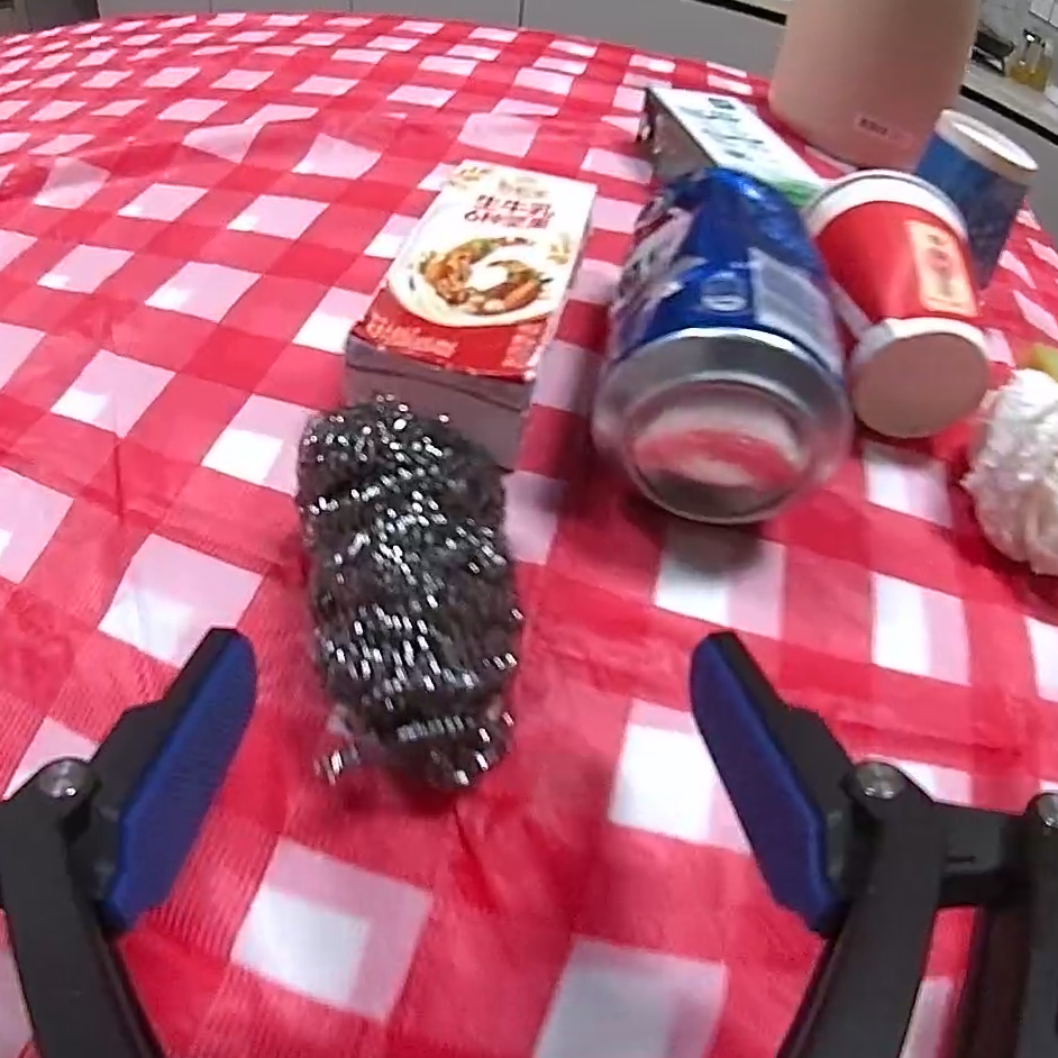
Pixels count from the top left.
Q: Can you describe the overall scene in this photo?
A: A table covered with a checked cloth holds a variety of items, including drink cartons, a can lying on its side, paper cups and a dark, shiny metallic scouring pad. Two gripper fingers with blue pads reach in from the bottom of the view. Part of a room with cabinets and a counter shows in the background.
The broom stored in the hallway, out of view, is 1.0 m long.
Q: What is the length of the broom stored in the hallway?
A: The broom is 1.0 m long.
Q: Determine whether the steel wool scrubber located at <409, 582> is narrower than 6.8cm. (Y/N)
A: Y
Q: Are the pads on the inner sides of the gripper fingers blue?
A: Yes, they are blue.
